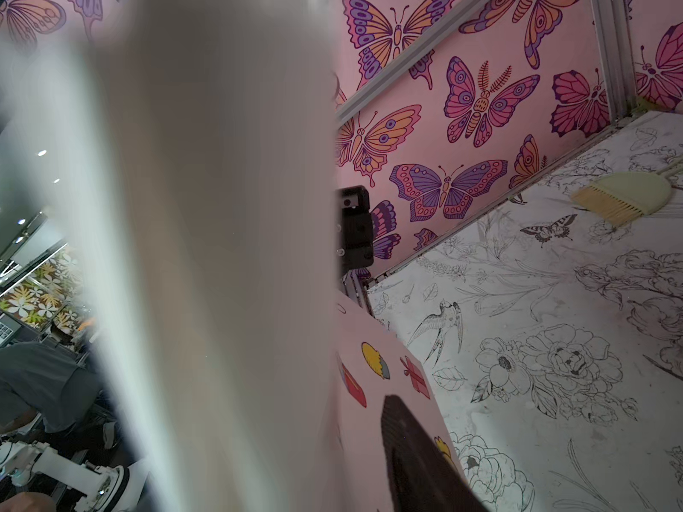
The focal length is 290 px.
Input: ok so the small brush at <622, 197> and pixel <18, 392>, which one is further away from the camera in this shot
[1] pixel <18, 392>
[2] the small brush at <622, 197>
Output: 1
Input: How far from the camera would you say pixel <462, 129> is?
[1] 0.33 m
[2] 1.58 m
[3] 0.72 m
[4] 3.45 m
Output: 3
Input: Judging by depth only, is pixel <227, 397> nearer to the viewer than pixel <4, 42>?
[1] Yes
[2] No
Output: 1
